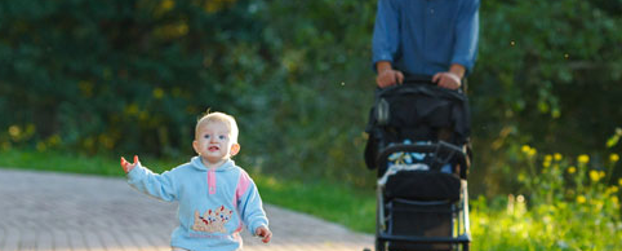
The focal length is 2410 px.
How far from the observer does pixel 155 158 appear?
222ft

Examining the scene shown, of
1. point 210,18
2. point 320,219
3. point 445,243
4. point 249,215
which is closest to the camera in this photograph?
point 249,215

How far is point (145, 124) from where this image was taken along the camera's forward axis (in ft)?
225

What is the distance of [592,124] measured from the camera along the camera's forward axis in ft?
132

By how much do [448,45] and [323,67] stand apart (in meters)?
17.9

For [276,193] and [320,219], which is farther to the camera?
[276,193]

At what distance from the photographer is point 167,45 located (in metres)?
67.3

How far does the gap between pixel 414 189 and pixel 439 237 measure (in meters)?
0.33

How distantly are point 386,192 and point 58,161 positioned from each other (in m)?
29.3

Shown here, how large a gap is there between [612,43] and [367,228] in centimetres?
1034

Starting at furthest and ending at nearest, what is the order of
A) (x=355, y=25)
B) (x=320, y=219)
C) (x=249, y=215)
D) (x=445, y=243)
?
(x=355, y=25) → (x=320, y=219) → (x=445, y=243) → (x=249, y=215)

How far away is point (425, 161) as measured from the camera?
47.3ft

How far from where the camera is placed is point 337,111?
121ft

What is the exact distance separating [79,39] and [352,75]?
30.1 m

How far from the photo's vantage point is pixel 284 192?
32.0m

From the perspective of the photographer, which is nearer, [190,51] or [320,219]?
[320,219]

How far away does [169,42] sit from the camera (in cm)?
6757

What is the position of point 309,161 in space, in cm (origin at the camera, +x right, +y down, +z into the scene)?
(-3, 57, 3901)

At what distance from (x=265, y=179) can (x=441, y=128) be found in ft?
74.7

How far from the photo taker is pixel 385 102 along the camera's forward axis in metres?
14.4

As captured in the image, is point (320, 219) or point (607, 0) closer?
point (320, 219)

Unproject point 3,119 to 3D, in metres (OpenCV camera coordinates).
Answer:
(-8.37, -0.16, 65.31)

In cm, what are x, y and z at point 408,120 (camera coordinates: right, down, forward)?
(58, -3, 1444)
